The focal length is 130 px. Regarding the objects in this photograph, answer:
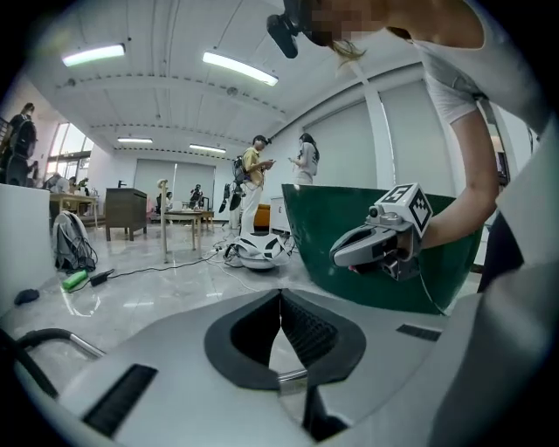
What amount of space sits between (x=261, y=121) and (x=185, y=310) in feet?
13.202

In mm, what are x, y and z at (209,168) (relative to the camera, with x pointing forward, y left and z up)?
(4612, 2774, 2197)

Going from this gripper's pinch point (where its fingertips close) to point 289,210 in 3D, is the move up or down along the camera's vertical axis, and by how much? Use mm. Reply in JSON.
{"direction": "up", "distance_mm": 140}

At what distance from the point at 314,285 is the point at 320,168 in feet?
7.747

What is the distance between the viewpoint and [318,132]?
2438 millimetres

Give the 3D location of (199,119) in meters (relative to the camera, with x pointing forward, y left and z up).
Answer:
(2.601, 2.106, 2.780)

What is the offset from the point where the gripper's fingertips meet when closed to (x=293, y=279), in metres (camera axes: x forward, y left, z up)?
(0.676, -0.080, -0.292)

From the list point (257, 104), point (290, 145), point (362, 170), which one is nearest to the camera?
point (362, 170)

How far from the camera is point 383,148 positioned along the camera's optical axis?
1.375 m

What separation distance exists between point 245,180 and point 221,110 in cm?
235.8

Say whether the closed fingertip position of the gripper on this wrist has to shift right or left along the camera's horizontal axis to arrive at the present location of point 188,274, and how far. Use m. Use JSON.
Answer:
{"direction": "left", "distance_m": 0.614}

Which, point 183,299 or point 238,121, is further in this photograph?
point 238,121

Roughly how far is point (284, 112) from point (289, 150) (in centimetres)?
96.8

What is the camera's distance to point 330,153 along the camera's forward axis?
2.259 meters

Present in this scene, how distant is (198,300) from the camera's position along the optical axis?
50.8cm

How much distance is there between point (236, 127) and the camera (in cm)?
321.1

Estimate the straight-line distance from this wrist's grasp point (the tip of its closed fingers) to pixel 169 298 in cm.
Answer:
71.3

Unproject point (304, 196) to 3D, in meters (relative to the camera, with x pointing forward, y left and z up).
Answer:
(0.694, -0.132, 0.150)

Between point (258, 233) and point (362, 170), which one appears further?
point (362, 170)

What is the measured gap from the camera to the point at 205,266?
0.902 meters

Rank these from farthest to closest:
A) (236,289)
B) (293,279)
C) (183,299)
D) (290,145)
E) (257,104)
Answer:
(290,145), (257,104), (293,279), (236,289), (183,299)

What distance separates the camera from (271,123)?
120.28 inches

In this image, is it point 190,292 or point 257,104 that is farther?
point 257,104

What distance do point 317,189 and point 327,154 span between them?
86.04 inches

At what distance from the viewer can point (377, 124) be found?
136.5 cm

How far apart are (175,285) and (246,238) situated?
596mm

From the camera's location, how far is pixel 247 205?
1926 mm
